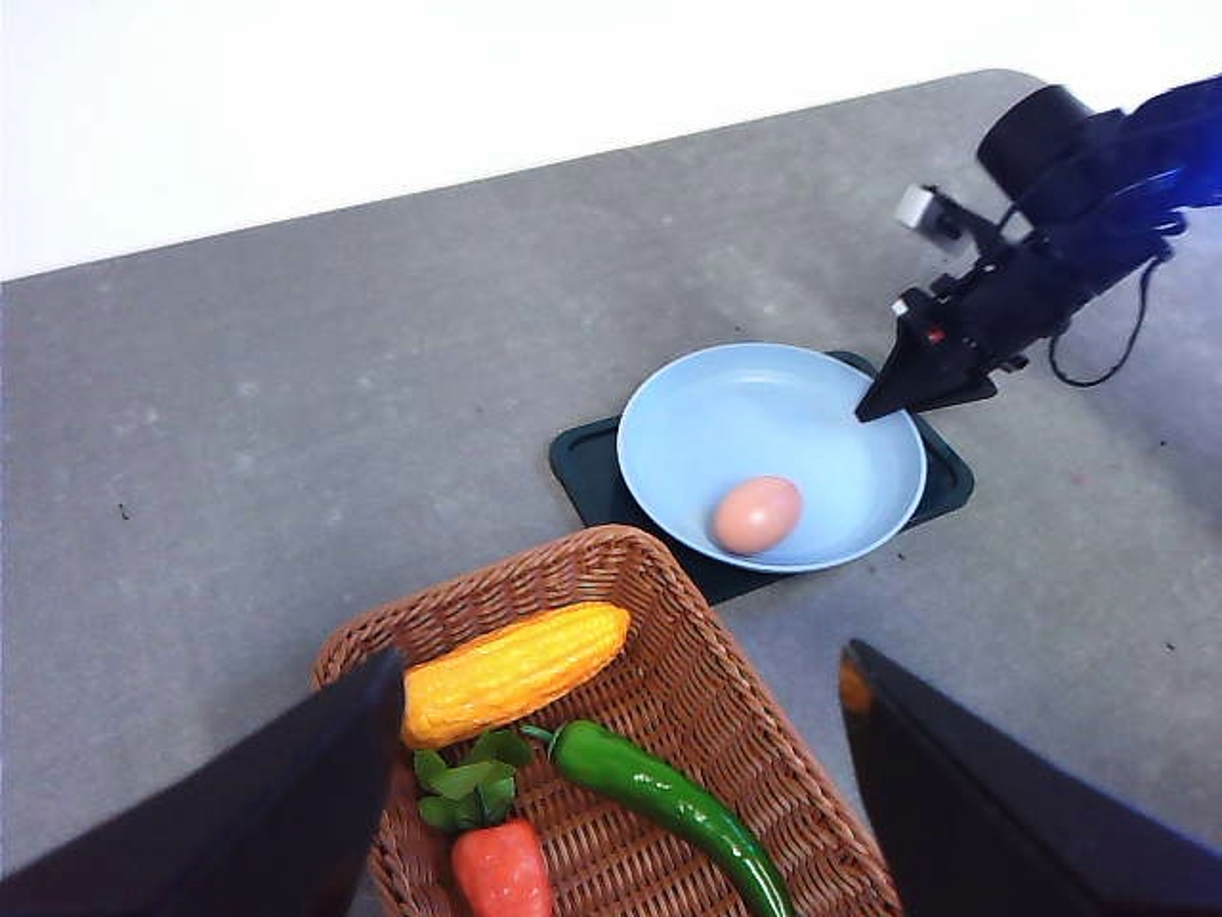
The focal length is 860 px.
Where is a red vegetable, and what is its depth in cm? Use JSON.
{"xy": [501, 870], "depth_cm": 38.2}
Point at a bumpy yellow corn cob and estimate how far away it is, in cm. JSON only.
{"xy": [512, 669], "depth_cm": 44.0}
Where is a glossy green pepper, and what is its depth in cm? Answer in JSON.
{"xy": [659, 805], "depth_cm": 41.8}
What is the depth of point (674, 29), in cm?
84.3
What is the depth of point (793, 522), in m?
0.57
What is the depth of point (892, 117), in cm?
100.5
